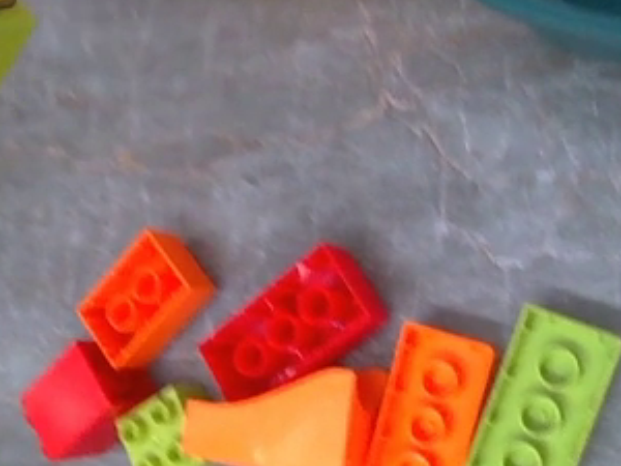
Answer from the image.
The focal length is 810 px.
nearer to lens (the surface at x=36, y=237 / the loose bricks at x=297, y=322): the loose bricks at x=297, y=322
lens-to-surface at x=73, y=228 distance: 14.4 inches
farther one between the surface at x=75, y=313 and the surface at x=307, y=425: the surface at x=75, y=313
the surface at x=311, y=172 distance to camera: 12.3 inches
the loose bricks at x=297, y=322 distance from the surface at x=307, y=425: 1.5 inches
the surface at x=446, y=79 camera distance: 11.5 inches
